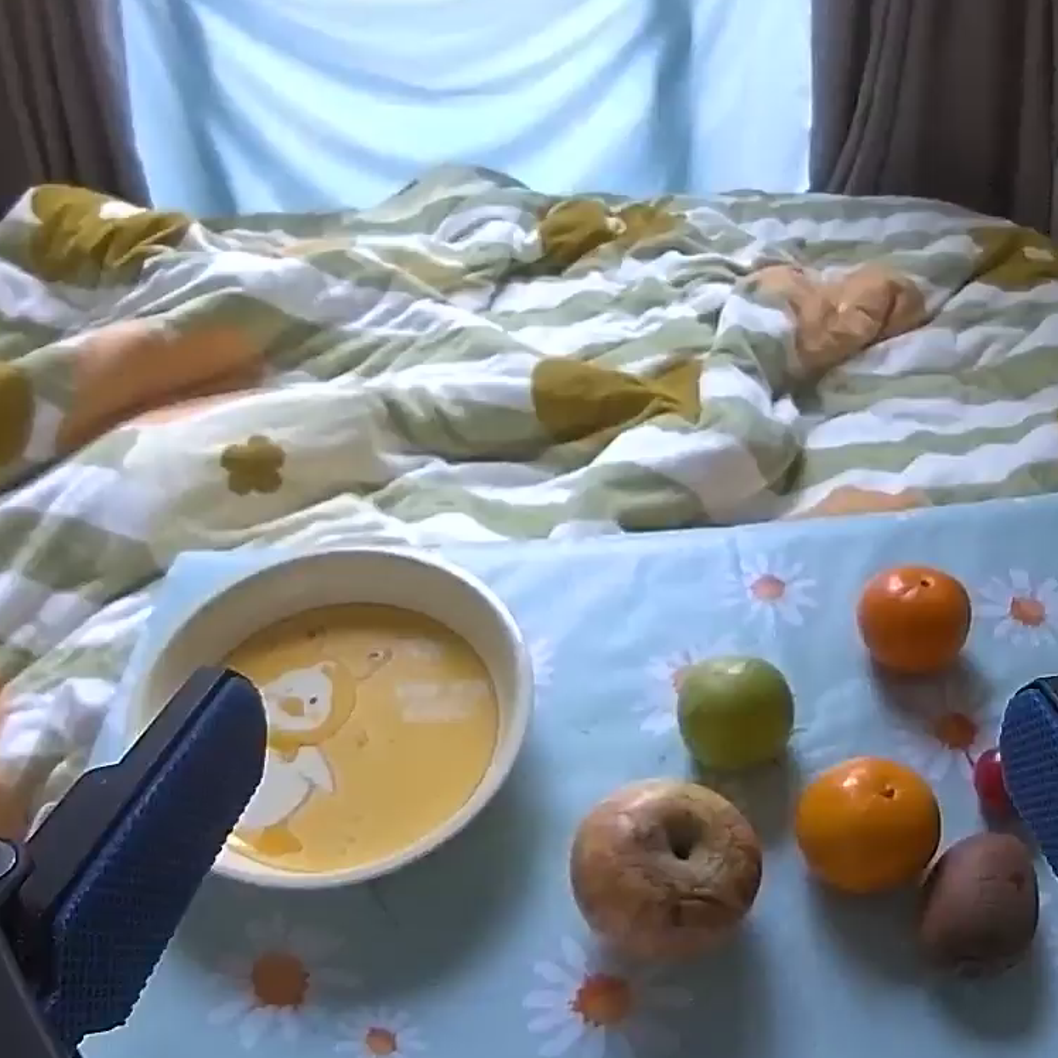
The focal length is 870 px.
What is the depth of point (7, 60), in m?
1.108
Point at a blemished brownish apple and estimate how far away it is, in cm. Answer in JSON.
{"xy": [662, 855], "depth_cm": 28.1}
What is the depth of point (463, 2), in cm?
142.6
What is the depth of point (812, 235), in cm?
127.4
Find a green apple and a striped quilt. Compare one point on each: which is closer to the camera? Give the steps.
Green apple: pixel (733, 707), depth ≈ 35.6 cm
Striped quilt: pixel (843, 330), depth ≈ 101.6 cm
Comparison: 35.6 < 101.6
Closer to the camera: green apple
